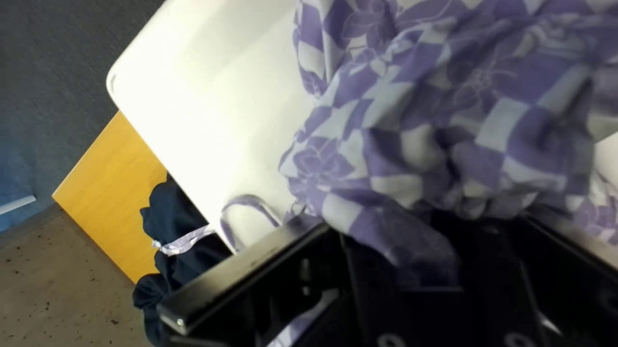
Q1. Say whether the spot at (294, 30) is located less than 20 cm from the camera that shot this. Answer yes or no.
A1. yes

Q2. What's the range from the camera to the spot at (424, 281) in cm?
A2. ~9.6 cm

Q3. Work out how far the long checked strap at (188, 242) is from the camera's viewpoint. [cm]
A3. ~34.5 cm

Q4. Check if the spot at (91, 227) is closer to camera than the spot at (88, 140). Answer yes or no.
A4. yes

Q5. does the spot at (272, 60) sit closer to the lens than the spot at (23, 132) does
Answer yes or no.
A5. yes

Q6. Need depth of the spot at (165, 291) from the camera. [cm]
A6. ~40.3 cm

